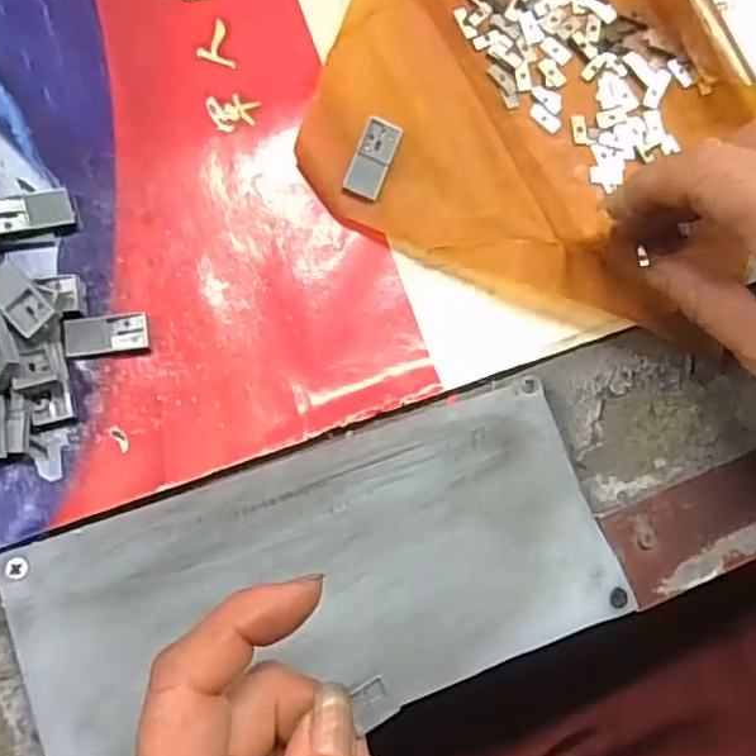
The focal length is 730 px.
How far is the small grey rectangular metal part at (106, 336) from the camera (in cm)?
25.4
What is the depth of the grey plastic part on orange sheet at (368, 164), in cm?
26.6
